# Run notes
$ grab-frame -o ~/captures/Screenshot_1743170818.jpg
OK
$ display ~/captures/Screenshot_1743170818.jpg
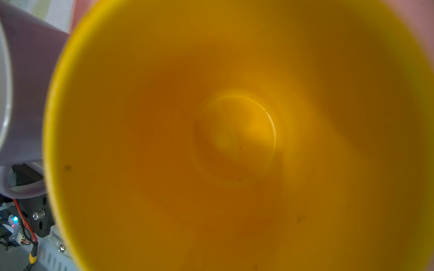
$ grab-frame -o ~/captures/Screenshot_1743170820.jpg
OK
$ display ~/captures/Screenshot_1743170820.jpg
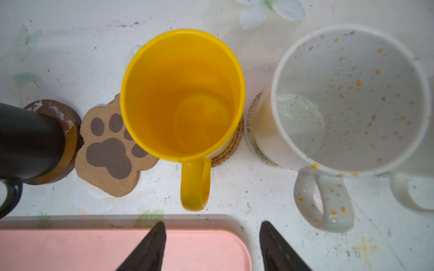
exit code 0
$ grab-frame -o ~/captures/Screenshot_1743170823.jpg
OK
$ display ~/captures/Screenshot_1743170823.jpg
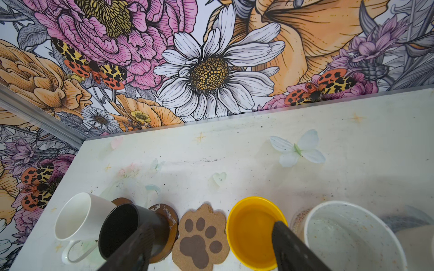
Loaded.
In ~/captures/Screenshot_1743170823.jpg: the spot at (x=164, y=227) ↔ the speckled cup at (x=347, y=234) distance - 32.2 centimetres
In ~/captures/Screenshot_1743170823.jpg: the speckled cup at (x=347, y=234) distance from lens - 23.8 centimetres
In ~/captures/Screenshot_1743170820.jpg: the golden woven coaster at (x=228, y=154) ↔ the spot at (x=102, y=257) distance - 19.9 centimetres
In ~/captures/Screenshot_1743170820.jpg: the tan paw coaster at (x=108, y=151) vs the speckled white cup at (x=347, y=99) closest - The speckled white cup
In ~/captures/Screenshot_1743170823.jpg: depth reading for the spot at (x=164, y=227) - 31.5 centimetres
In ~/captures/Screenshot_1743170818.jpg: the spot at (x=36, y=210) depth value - 20.1 centimetres
